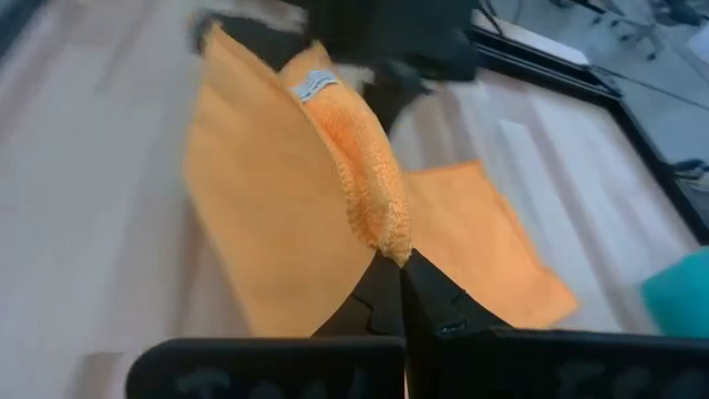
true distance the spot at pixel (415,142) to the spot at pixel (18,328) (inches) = 13.3
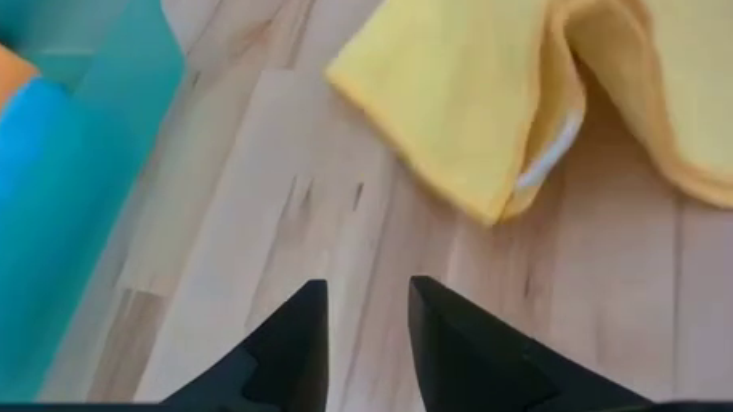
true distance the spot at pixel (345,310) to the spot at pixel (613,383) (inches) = 6.9
